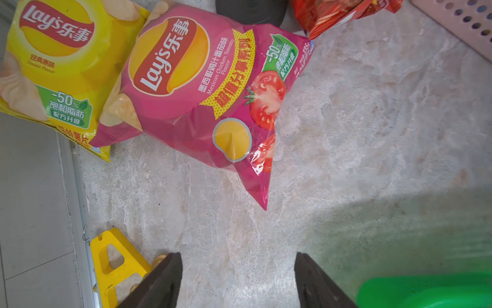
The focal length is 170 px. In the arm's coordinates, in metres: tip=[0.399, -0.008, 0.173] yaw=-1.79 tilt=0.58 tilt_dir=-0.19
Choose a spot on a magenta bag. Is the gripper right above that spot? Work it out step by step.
Magenta bag: at (191, 87)
Going straight down, the gripper lands at: (243, 208)
Gap right in the image ~ -0.048 m
Gap up in the image ~ 0.122 m
Image right, in the arm's axes = (cos(yaw), sin(yaw)) = (cos(-1.79), sin(-1.79)) = (-0.217, -0.976)
Image up, in the arm's axes = (-sin(yaw), cos(yaw)) = (0.976, -0.217)
Move = gap right * image right + gap up * image up = -0.048 * (-0.217, -0.976) + 0.122 * (0.976, -0.217) = (0.129, 0.020) m
New position = tip + move = (0.399, -0.008) + (0.129, 0.020) = (0.528, 0.012) m
Distance to move = sqrt(0.129**2 + 0.020**2) = 0.131 m
Lined up (within 0.02 m)? 0.131 >= 0.02, so no
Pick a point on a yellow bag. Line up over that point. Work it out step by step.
Yellow bag: at (53, 60)
Going straight down, the gripper lands at: (243, 208)
Gap right in the image ~ -0.222 m
Gap up in the image ~ 0.173 m
Image right, in the arm's axes = (cos(yaw), sin(yaw)) = (cos(-1.79), sin(-1.79)) = (-0.217, -0.976)
Image up, in the arm's axes = (-sin(yaw), cos(yaw)) = (0.976, -0.217)
Move = gap right * image right + gap up * image up = -0.222 * (-0.217, -0.976) + 0.173 * (0.976, -0.217) = (0.217, 0.179) m
New position = tip + move = (0.399, -0.008) + (0.217, 0.179) = (0.616, 0.171) m
Distance to move = sqrt(0.217**2 + 0.179**2) = 0.281 m
Lined up to begin with (within 0.02 m)? 0.281 >= 0.02, so no
